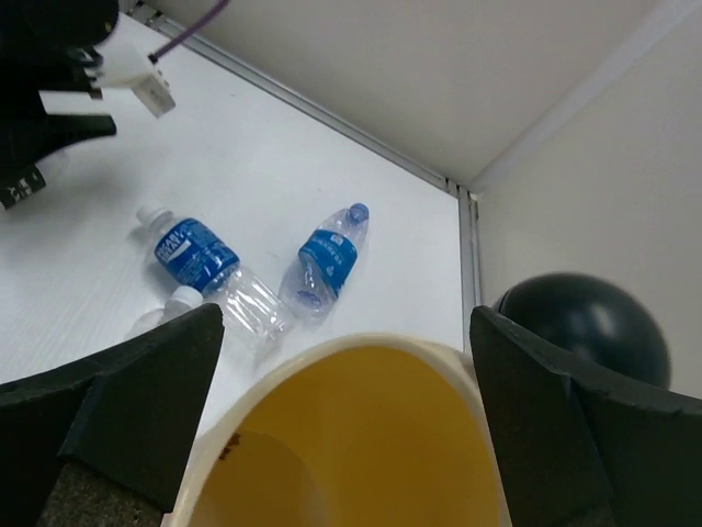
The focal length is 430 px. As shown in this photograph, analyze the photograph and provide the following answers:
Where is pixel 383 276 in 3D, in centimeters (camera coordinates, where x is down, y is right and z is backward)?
(2.4, 3.4, -65.1)

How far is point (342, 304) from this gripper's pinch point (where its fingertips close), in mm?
437

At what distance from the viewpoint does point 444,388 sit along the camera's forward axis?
0.606 feet

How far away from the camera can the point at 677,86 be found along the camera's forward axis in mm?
588

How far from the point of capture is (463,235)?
0.815m

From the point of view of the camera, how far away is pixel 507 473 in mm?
112

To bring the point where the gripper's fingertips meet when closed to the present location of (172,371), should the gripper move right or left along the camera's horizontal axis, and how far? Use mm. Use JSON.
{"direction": "left", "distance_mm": 43}

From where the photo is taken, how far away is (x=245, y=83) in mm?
706

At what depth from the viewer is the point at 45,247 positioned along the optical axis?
425 millimetres

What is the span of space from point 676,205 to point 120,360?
60.2cm

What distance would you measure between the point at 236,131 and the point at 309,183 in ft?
0.437

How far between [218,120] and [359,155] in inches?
9.75

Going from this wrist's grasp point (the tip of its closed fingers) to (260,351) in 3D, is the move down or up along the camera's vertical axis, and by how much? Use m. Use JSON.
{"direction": "down", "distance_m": 0.085}

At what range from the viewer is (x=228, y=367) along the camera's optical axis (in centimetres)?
46.2

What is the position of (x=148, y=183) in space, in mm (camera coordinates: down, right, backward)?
(-93, -259, -521)

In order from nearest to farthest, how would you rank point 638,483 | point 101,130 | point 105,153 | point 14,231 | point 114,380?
1. point 638,483
2. point 114,380
3. point 101,130
4. point 14,231
5. point 105,153

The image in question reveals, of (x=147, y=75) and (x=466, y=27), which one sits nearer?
(x=147, y=75)

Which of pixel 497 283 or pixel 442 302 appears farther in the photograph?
pixel 497 283

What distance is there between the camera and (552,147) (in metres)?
0.777

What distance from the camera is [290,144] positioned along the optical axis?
68.8cm

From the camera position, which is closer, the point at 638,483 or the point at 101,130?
the point at 638,483

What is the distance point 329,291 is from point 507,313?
374mm

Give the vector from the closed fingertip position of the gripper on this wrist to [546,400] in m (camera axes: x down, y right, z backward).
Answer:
(0.010, 0.044, 0.061)

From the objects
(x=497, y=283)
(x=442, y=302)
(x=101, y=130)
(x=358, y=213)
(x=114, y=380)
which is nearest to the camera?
(x=114, y=380)

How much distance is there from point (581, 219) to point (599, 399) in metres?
0.637

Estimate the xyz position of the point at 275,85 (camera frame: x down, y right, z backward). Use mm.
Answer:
(-308, -149, -754)

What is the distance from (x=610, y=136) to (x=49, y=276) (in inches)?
29.82
